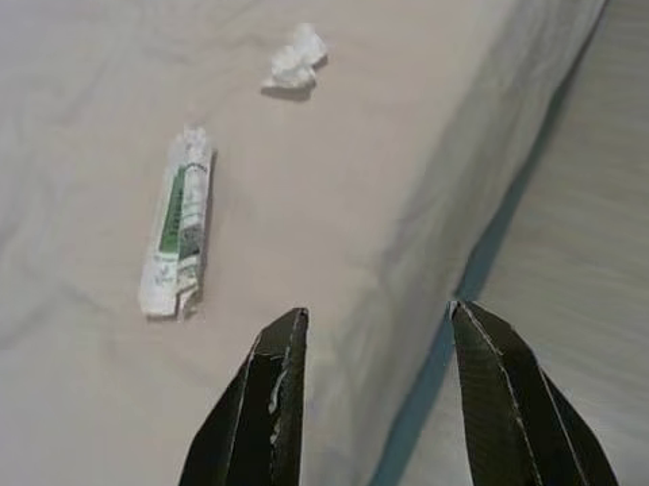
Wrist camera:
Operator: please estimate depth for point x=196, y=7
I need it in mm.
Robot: 508
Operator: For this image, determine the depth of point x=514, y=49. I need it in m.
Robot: 0.504
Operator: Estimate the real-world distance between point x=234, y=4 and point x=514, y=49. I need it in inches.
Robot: 10.2
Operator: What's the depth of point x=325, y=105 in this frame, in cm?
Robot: 41.7
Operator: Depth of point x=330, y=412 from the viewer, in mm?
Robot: 359
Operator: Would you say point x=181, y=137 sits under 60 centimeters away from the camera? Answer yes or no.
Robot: yes
